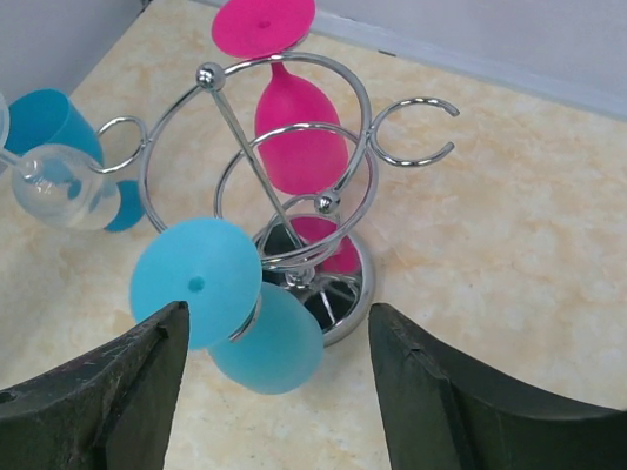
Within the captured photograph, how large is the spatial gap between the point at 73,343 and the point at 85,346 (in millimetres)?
16

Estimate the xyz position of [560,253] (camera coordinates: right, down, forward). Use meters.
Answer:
(0.239, 0.018, 0.456)

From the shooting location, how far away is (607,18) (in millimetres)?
454

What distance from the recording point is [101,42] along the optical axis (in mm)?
761

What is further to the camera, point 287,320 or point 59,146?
point 59,146

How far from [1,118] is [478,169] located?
0.44 metres

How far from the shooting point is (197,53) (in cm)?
67.0

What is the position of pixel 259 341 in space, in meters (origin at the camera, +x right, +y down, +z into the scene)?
(-0.035, 0.070, 0.298)

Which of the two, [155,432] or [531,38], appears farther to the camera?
[531,38]

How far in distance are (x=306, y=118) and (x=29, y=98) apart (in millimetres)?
291

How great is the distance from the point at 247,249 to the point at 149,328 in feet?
0.43

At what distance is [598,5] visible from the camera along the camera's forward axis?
17.66 inches

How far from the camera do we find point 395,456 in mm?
116

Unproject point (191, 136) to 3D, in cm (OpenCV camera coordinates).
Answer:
(-16.1, -12.9, 60.2)

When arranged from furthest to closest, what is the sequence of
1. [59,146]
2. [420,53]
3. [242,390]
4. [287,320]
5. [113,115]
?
[113,115]
[420,53]
[242,390]
[59,146]
[287,320]

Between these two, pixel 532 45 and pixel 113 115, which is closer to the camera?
pixel 532 45

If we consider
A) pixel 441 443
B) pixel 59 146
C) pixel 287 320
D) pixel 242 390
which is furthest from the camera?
pixel 242 390

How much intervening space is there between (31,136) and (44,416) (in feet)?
1.61

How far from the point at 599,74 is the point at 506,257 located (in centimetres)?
22.7

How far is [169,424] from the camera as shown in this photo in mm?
122

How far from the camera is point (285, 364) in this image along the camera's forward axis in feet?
1.06

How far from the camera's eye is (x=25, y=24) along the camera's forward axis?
2.135 ft

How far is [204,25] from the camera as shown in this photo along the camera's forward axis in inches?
27.29
